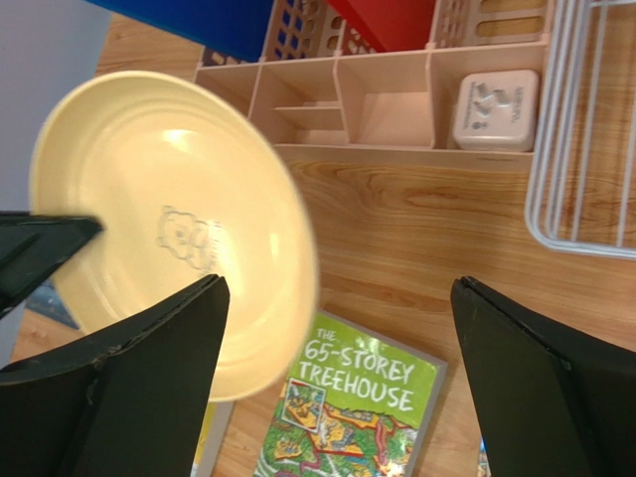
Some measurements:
By my estimate, pixel <25, 271> is two hundred seventy-seven millimetres from the camera.
Pixel <103, 134> lies at roughly two hundred fifty-seven millimetres from the camera.
The depth at pixel <399, 353> is three hundred forty-eight millimetres.
Pixel <294, 200> is at a depth of two hundred nine millimetres.
The depth of pixel <616, 117> is three hundred twenty-five millimetres.
Measured in 3D, the distance from pixel <63, 381> to pixel <180, 367> is forty-five millimetres.
Looking through the camera, pixel <180, 367> is about one hundred eleven millimetres away.
